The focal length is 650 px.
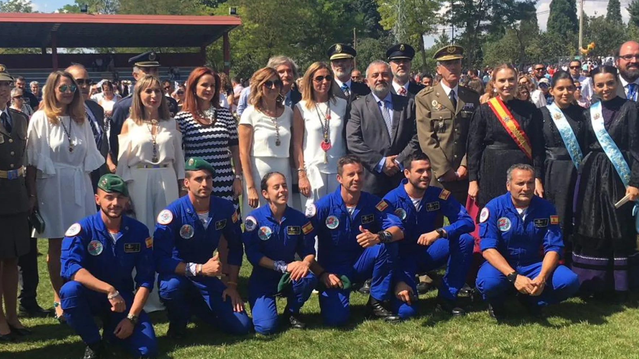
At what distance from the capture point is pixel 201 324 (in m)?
5.05

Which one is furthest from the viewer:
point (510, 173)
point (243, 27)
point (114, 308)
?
point (243, 27)

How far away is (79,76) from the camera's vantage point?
5512 mm

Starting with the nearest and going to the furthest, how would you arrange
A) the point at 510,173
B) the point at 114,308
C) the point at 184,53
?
the point at 114,308
the point at 510,173
the point at 184,53

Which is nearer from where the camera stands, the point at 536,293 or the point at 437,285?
the point at 536,293

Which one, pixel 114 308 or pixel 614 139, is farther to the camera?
pixel 614 139

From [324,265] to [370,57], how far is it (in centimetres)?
4187

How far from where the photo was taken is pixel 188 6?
154 feet

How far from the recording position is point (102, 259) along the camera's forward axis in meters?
4.36

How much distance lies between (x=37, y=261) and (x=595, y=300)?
4.85 metres

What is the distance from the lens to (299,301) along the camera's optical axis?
4.90 meters

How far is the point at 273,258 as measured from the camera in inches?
198

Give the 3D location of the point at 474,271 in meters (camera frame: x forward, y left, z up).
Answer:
(5.62, -1.34, -0.79)

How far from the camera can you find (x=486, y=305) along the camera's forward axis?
530 centimetres

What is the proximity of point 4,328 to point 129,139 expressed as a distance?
5.37ft

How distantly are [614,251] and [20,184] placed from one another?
4.59m

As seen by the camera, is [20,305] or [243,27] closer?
[20,305]

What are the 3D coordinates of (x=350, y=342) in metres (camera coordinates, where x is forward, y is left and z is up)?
(4.53, -0.21, -1.13)

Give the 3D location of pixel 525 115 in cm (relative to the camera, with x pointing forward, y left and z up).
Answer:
(536, -170, 53)

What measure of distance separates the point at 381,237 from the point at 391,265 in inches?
9.7

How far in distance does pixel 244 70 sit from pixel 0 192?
38.7 meters

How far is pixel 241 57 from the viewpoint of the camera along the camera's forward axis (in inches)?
1696

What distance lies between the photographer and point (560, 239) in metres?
4.91
